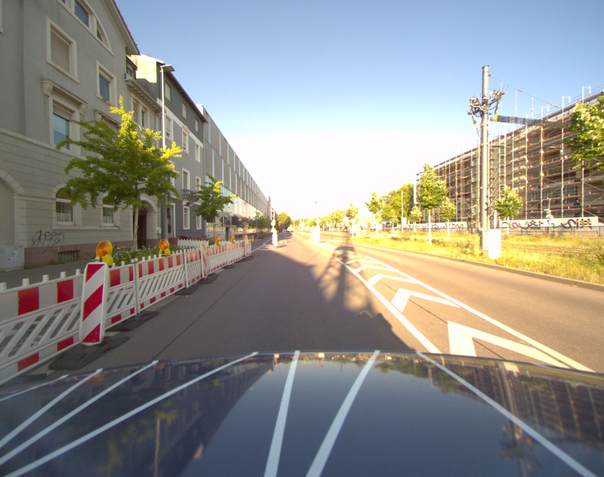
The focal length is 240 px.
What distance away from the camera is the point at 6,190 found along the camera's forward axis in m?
8.51

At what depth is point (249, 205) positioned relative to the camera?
205 feet

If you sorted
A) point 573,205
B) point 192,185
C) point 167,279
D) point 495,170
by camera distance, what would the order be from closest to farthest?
point 167,279 < point 192,185 < point 573,205 < point 495,170

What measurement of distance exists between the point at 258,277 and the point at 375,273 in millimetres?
4274

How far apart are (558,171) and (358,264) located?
59.8 m

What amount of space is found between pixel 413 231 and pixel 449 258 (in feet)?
119

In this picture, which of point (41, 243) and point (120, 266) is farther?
point (41, 243)

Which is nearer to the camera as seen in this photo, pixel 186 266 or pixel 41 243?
pixel 186 266

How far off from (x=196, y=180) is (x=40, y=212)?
58.7ft

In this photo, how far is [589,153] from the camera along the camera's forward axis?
7.71 meters

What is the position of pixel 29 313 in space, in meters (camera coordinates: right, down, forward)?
(-2.98, 0.82, 2.54)

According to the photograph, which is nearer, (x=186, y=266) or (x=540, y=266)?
(x=186, y=266)

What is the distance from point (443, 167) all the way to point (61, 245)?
266ft

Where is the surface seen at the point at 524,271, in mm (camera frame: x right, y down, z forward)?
(7188, 1071, 7813)

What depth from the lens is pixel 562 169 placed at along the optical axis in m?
38.3

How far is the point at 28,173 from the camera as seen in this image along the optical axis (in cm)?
911

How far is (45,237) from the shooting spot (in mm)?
9788

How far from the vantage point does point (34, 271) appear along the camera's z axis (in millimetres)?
9120

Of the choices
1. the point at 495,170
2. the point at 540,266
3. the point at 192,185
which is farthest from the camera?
the point at 495,170

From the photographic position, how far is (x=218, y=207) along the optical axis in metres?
19.2

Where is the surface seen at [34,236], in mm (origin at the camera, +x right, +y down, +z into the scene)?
(-10891, -80, 9383)

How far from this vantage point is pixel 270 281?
7.92 metres

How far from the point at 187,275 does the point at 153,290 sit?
146 centimetres
